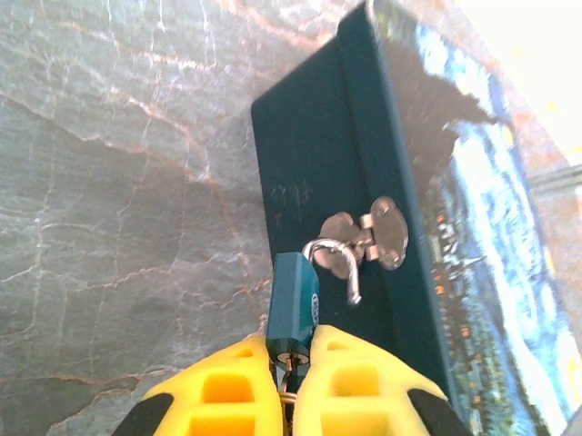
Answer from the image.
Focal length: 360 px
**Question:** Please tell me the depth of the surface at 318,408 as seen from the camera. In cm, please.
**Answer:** 5.7

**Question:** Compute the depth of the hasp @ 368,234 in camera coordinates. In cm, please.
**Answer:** 11.8

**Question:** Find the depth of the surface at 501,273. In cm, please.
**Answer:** 13.8

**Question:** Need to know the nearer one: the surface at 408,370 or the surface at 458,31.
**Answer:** surface at 408,370

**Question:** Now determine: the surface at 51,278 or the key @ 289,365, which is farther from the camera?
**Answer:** surface at 51,278

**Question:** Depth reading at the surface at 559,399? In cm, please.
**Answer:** 14.6

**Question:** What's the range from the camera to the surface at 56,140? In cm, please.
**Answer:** 11.7

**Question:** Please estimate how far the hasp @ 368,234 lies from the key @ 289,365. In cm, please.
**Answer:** 5.1

